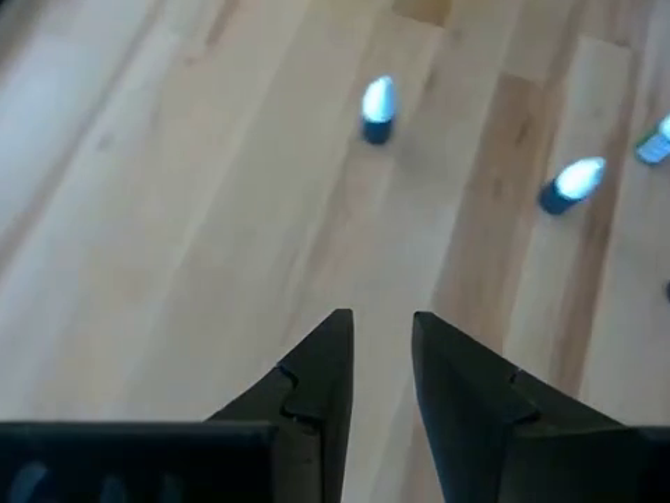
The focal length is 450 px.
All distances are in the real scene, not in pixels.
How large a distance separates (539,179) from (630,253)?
6.7 centimetres

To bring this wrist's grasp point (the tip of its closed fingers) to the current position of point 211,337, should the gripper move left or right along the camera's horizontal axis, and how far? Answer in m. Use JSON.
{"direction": "left", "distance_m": 0.079}

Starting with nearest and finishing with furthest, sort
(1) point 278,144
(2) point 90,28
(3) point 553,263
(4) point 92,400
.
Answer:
1. (4) point 92,400
2. (3) point 553,263
3. (1) point 278,144
4. (2) point 90,28

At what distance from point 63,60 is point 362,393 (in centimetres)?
27.6

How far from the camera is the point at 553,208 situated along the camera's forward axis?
0.259 m

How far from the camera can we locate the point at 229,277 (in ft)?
0.825

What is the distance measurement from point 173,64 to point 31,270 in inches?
5.90

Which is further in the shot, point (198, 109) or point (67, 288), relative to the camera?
point (198, 109)

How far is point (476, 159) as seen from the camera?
0.274 metres

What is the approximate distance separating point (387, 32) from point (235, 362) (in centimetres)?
23.1

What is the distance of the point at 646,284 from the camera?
25.2cm

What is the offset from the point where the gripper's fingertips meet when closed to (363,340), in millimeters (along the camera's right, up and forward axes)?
(2, -27, 133)

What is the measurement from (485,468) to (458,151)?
0.777 ft

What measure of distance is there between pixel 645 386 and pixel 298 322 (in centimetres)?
19.0

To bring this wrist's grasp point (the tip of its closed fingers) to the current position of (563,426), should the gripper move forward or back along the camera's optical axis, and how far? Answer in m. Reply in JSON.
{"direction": "back", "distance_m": 0.053}

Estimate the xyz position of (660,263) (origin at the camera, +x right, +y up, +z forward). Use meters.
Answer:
(0.190, -0.007, 0.255)

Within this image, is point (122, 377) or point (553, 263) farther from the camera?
point (553, 263)

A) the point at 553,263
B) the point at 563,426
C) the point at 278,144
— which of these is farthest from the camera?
the point at 278,144

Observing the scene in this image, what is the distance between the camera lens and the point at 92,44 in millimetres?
296

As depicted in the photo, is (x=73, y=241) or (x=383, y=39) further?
(x=383, y=39)

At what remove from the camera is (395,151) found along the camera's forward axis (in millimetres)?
275

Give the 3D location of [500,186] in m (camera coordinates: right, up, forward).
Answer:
(0.100, 0.039, 0.269)

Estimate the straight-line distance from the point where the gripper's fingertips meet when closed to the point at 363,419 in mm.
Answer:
138

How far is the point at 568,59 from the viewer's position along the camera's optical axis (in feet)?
0.974

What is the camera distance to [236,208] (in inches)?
10.37

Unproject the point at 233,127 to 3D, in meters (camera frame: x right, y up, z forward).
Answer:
(-0.062, 0.076, 0.279)

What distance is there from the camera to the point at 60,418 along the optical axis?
0.229 metres
